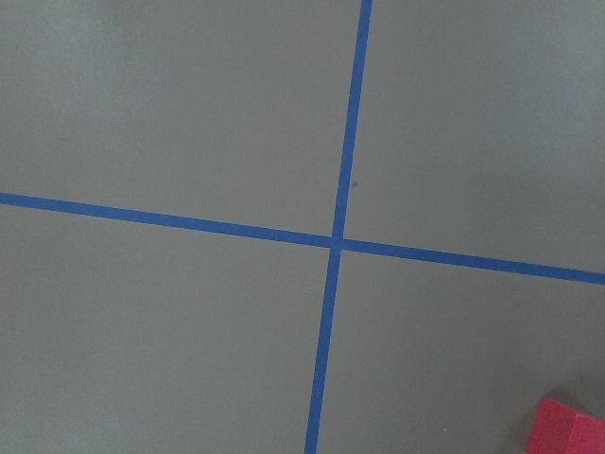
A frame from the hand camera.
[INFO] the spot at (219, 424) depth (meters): 0.381
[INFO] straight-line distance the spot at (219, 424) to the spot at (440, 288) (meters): 0.226
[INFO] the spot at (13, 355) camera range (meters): 0.386
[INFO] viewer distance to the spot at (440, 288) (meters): 0.390
